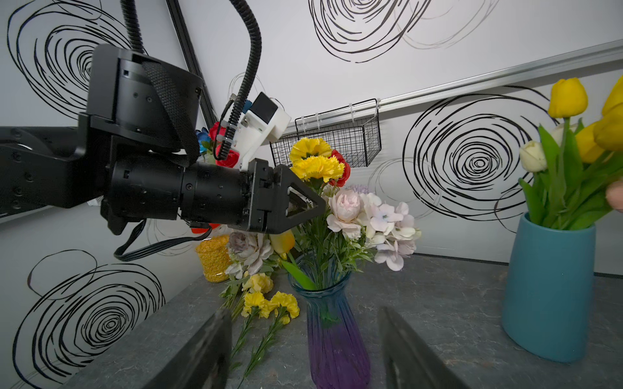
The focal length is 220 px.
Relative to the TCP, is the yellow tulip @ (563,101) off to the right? Yes
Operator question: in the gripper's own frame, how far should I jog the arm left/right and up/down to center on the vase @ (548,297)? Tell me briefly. Move 36 centimeters to the right and 19 centimeters down.
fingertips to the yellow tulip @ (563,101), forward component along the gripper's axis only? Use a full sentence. In the gripper's forward direction, the gap from the tips to the yellow tulip @ (563,101) measures 24 centimeters.
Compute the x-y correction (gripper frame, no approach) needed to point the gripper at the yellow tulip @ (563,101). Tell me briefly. You'd move 33 centimeters to the right and 6 centimeters up.
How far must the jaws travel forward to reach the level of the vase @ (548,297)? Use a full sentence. Measured along the approach axis, the fingertips are short of the vase @ (548,297) by 17 centimeters.
